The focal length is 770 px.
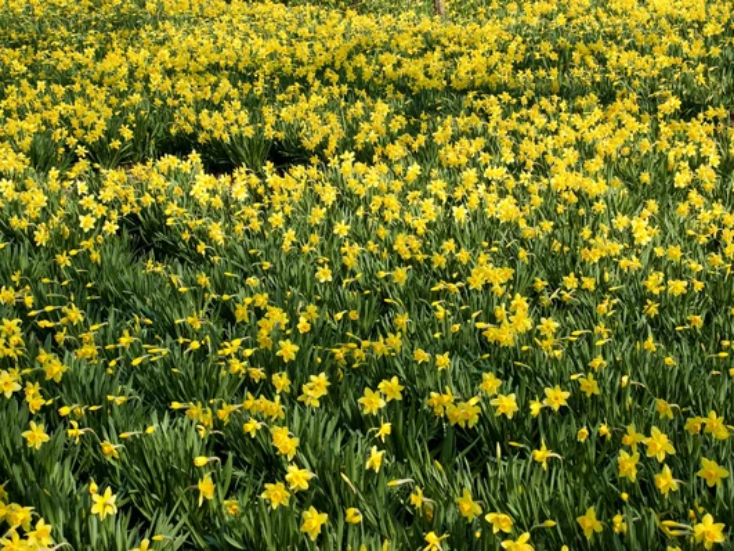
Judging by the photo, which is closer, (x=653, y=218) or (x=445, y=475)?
(x=445, y=475)

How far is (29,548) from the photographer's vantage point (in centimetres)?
188

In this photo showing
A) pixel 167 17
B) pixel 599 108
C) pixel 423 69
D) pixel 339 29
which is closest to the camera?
pixel 599 108

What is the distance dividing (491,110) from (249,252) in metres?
2.66

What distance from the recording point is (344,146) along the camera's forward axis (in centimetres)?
555

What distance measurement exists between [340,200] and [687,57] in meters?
3.91

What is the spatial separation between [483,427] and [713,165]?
2826mm

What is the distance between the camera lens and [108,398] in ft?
8.18

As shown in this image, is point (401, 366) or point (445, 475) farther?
point (401, 366)

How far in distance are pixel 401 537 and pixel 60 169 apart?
4.39 meters

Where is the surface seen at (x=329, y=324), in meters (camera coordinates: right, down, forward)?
(-0.15, 0.20, 3.09)

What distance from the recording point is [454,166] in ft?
16.0

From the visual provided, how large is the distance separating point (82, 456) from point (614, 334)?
192 cm

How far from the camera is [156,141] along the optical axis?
613 centimetres

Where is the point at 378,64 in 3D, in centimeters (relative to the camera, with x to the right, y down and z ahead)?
(11, -203, 744)

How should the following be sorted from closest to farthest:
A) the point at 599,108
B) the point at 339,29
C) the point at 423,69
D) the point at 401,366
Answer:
the point at 401,366 → the point at 599,108 → the point at 423,69 → the point at 339,29

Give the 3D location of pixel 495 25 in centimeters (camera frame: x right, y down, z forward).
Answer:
(148, -288, 893)

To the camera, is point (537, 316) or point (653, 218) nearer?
point (537, 316)

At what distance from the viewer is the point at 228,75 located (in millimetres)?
7303

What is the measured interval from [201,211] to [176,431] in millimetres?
2158

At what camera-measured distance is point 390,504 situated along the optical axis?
2170 mm

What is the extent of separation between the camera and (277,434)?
2214 millimetres

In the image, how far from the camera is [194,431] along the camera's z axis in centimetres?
241
